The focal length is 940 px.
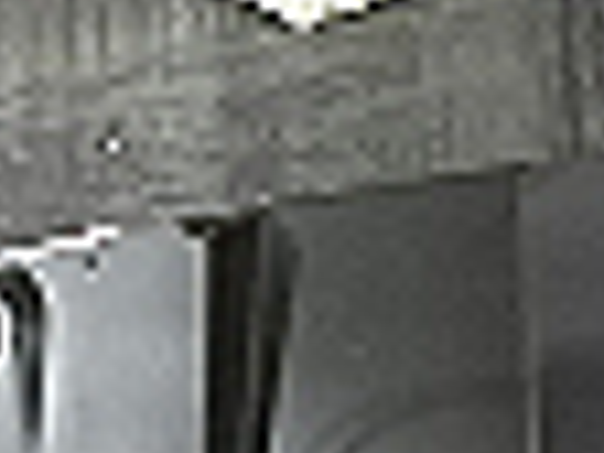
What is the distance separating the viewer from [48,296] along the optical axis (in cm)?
60.0

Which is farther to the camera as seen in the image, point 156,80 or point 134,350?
point 156,80

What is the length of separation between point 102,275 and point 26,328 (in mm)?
66

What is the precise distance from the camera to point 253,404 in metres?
0.541

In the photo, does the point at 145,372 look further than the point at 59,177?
No

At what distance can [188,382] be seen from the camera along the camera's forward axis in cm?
53.7

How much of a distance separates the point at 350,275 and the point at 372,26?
1.109 feet

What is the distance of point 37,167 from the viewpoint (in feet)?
3.265

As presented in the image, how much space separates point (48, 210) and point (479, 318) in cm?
61.4

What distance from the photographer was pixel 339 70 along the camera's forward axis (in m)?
0.818

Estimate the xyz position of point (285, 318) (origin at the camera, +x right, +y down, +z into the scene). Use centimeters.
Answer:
(-0.8, 5.3, 54.8)

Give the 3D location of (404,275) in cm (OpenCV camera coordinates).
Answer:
(5.7, 2.7, 51.6)

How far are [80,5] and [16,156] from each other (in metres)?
0.172

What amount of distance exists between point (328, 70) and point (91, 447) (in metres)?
0.401

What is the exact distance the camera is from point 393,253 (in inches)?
20.55

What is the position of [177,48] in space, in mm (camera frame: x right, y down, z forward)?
(-117, -171, 910)

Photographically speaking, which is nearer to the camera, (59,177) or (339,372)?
(339,372)

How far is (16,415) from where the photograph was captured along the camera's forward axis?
59.5 centimetres

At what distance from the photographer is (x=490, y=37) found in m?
0.748

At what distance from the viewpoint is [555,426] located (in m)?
0.426

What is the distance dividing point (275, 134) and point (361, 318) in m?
0.356
